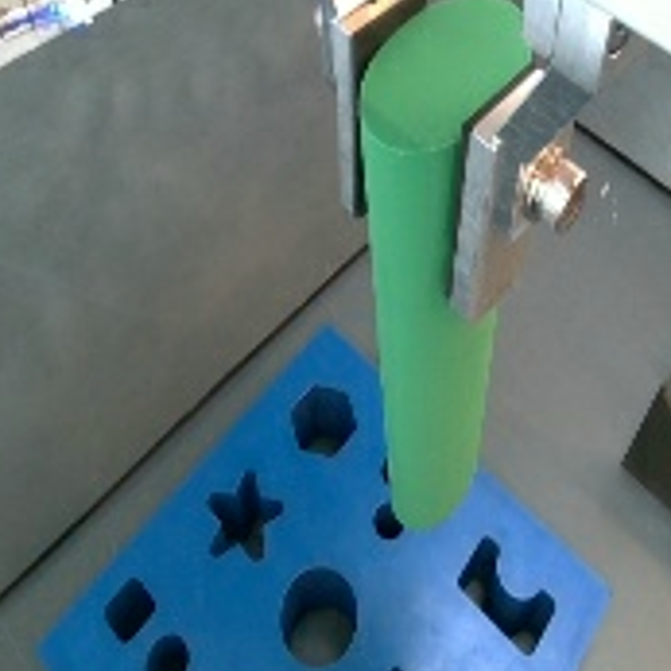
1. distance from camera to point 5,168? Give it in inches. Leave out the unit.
15
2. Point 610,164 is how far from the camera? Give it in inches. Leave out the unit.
23
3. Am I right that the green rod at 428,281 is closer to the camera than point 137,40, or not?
Yes
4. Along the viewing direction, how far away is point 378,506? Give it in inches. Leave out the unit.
14
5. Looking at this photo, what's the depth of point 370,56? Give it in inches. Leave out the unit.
5
